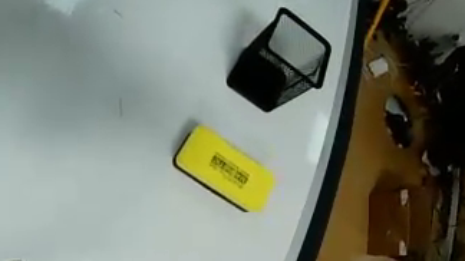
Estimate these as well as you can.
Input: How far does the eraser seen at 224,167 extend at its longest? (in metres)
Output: 0.112
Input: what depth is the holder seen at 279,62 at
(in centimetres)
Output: 29.7
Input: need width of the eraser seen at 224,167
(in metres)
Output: 0.053
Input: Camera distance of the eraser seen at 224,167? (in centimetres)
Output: 31.9
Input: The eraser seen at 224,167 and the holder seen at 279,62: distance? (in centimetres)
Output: 12.4
